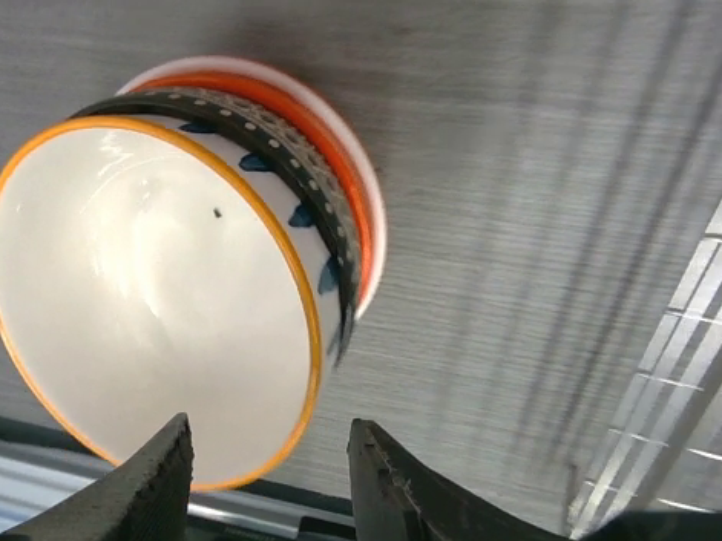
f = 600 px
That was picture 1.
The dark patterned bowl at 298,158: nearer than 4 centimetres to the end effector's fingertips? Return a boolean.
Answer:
False
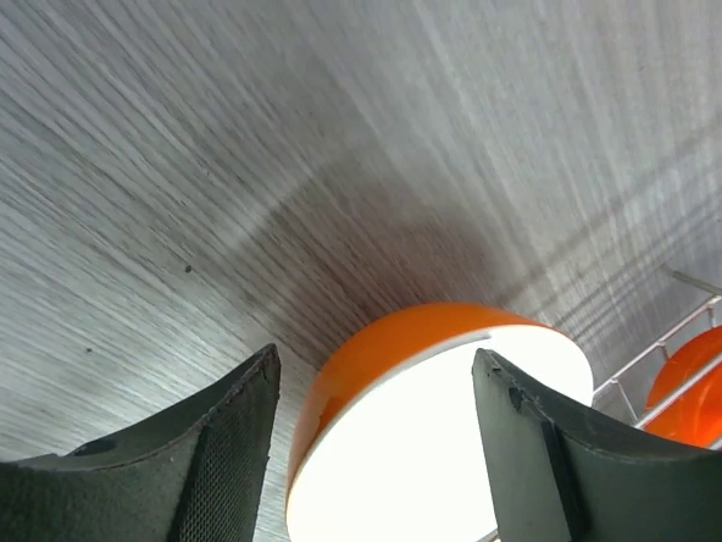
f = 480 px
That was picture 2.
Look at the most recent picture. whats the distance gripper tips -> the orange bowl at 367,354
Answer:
0.5 centimetres.
